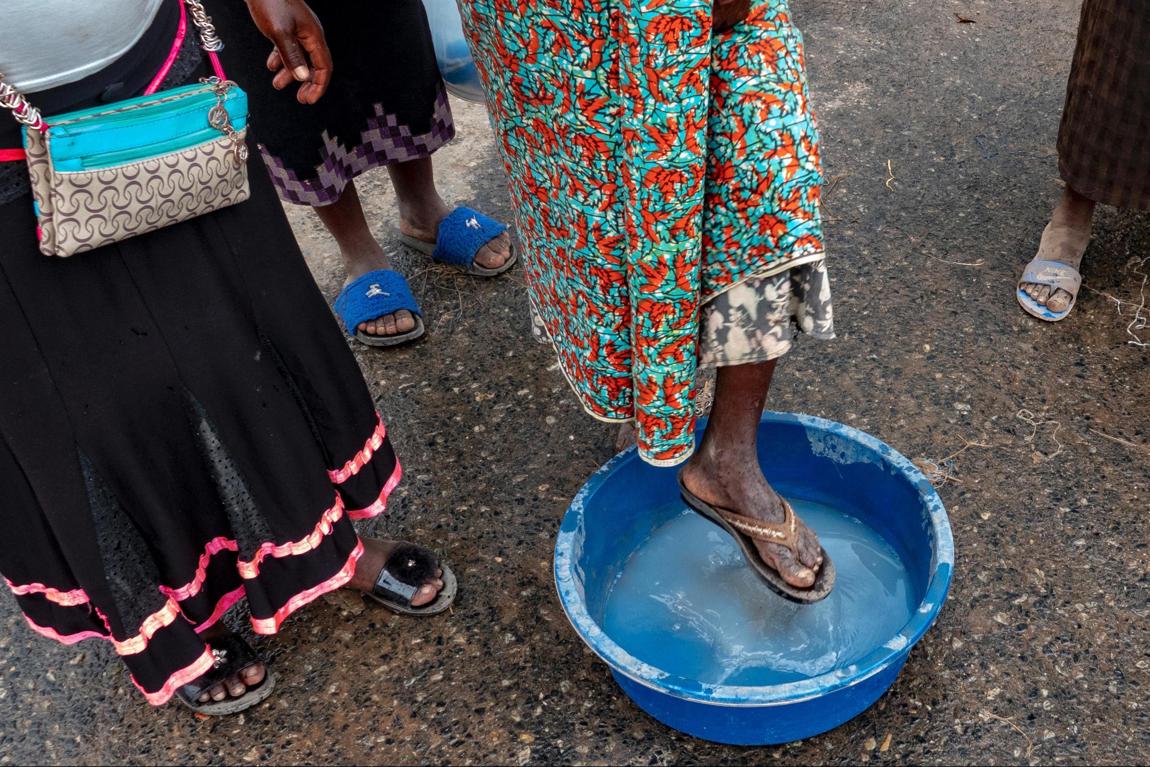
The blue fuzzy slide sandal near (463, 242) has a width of 0.1 metres.
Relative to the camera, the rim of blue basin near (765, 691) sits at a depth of 1.4 metres.
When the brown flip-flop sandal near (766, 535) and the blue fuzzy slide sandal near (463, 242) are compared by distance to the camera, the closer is the brown flip-flop sandal.
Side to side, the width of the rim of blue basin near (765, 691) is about 0.4 metres.
